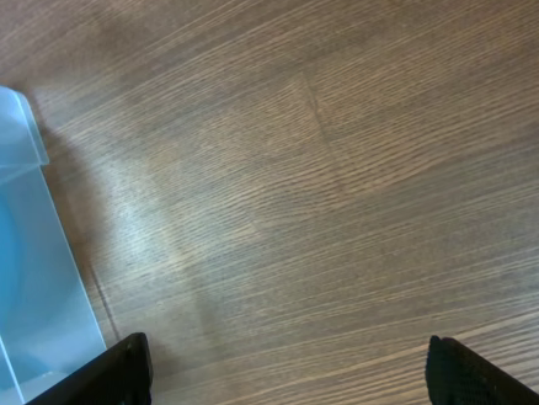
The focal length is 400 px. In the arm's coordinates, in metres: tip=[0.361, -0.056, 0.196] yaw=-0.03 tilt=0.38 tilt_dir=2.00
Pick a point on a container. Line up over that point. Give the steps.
Container: at (11, 332)
Spot straight below the gripper: (349, 229)
Error right in the image ≈ -0.205 m
Error up in the image ≈ -0.059 m
Image right, in the arm's axes = (cos(yaw), sin(yaw)) = (cos(-0.03), sin(-0.03)) = (1.000, -0.030)
Image up, in the arm's axes = (-sin(yaw), cos(yaw)) = (0.030, 1.000)
Move = error right × image right + error up × image up = -0.205 × (1.000, -0.030) + (-0.059) × (0.030, 1.000) = (-0.207, -0.053) m
Target = tip + move = (0.361, -0.056) + (-0.207, -0.053) = (0.154, -0.109) m
Length of the move = √((-0.207)² + (-0.053)²) = 0.214 m
Lined up before moving (within 0.02 m)? 0.214 ≥ 0.02, so no
